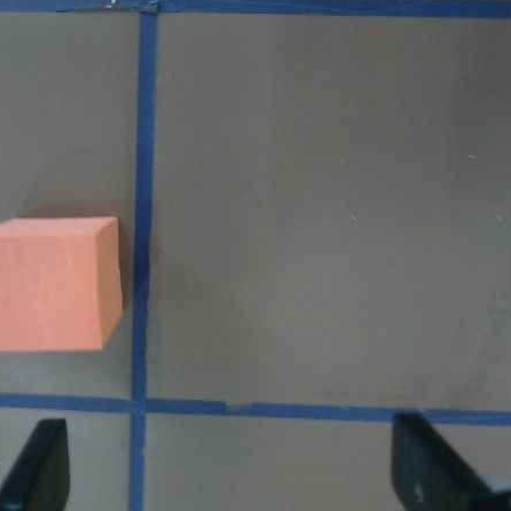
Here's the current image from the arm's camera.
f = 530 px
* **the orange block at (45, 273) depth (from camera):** 25.2 cm
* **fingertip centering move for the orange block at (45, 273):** 8.0 cm left and 3.1 cm up
